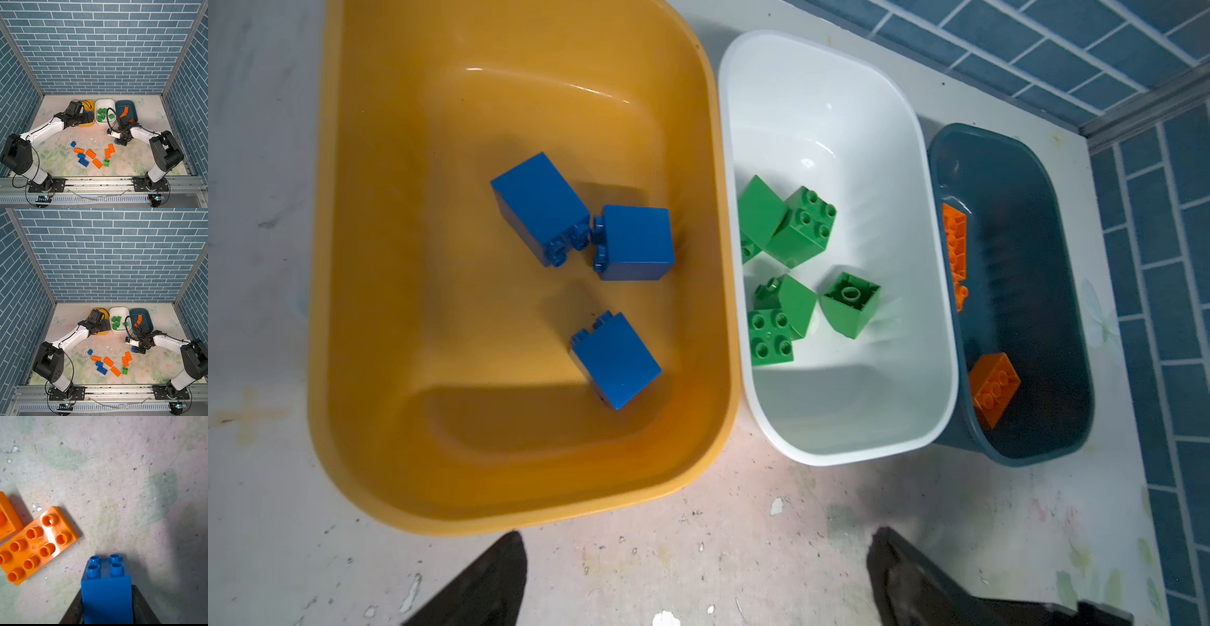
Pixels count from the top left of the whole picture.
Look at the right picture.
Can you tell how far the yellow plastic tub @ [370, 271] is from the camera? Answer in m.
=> 0.147 meters
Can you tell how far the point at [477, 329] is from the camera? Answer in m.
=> 0.194 meters
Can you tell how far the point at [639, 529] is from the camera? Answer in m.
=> 0.215 meters
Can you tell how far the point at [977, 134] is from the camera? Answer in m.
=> 0.280 meters
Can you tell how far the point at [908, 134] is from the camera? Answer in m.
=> 0.256 meters
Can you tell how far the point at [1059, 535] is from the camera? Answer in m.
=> 0.361 meters
